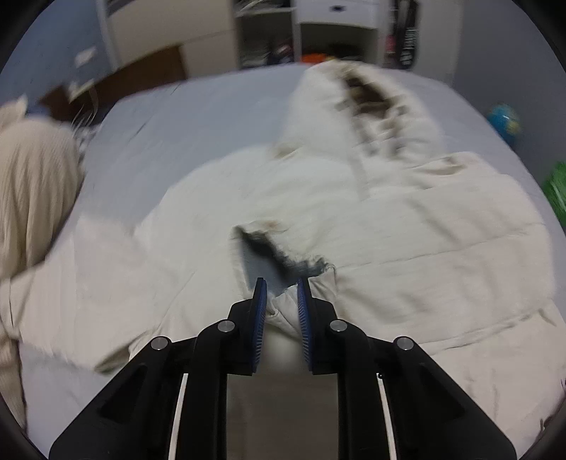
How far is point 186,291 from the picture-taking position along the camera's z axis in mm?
164

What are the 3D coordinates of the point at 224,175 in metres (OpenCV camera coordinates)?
(-0.068, -0.064, 0.243)

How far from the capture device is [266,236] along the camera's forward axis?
194mm

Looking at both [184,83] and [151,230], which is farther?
[184,83]

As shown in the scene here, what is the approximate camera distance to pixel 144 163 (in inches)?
14.62

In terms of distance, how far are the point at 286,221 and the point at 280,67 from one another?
74.6 cm

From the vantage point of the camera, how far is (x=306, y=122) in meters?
0.262

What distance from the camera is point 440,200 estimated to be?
194 mm

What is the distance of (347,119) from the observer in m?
0.250

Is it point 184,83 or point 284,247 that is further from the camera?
point 184,83

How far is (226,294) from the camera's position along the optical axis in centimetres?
16.2

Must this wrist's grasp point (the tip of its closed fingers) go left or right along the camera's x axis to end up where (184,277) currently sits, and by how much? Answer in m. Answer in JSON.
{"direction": "left", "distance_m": 0.085}

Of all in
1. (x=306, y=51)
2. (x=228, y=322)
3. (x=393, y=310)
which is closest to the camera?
(x=228, y=322)

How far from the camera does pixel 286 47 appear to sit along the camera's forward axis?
1156 millimetres

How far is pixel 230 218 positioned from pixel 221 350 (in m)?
0.158

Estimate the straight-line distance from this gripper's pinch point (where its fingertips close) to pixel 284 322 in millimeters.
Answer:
31

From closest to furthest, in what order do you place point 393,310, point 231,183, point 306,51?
point 393,310 → point 231,183 → point 306,51

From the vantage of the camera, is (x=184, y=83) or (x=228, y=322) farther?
(x=184, y=83)

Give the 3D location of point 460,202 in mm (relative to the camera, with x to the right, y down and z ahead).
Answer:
(198, -31, 182)

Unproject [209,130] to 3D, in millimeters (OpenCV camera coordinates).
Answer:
(-152, -210, 406)

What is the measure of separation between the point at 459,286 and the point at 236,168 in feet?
0.899

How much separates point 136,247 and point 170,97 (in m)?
0.690

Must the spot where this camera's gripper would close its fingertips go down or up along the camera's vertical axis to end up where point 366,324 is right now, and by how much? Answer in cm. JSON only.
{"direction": "down", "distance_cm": 3.8}

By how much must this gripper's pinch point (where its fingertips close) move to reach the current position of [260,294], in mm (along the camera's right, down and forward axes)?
(-11, -3, -25)

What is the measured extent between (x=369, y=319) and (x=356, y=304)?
0.017 meters

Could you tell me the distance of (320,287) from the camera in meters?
0.166

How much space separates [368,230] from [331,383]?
0.469 feet
